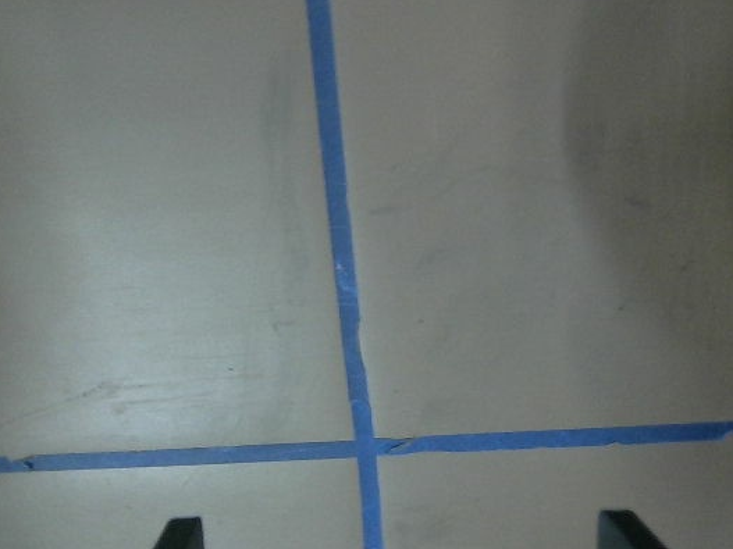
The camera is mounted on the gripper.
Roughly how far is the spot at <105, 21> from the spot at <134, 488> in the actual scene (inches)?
9 in
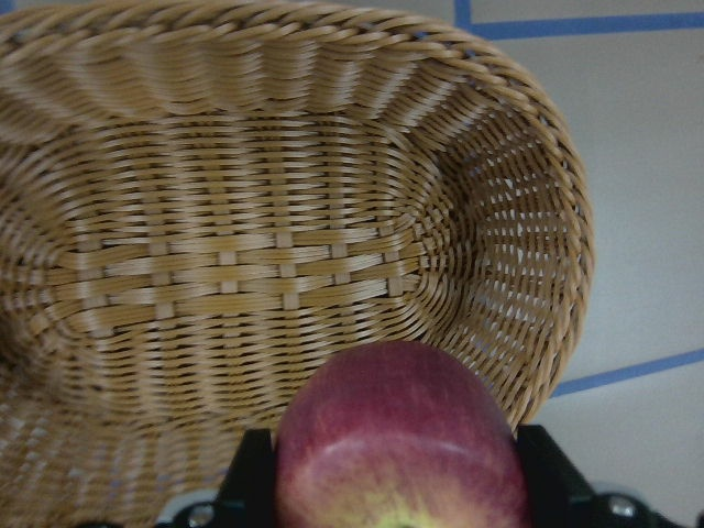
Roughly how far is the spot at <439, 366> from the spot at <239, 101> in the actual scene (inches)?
7 in
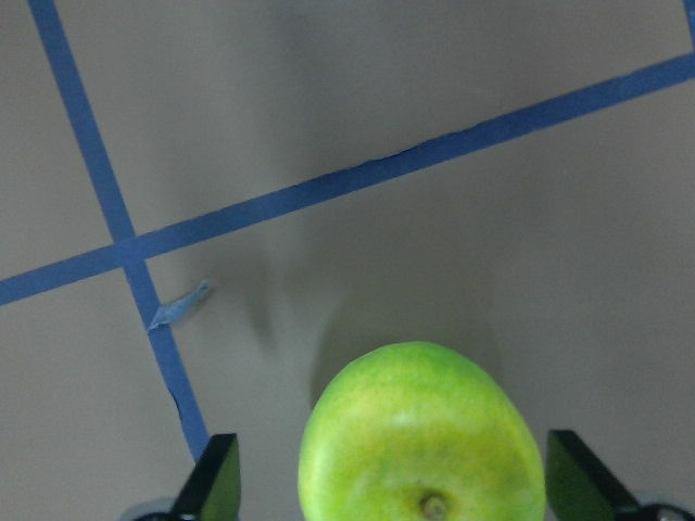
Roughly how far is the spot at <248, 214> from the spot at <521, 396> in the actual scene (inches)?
5 in
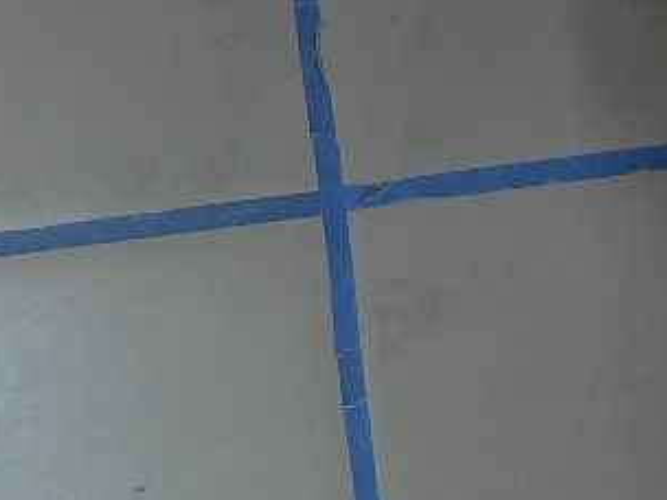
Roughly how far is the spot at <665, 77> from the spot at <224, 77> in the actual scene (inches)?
7 in
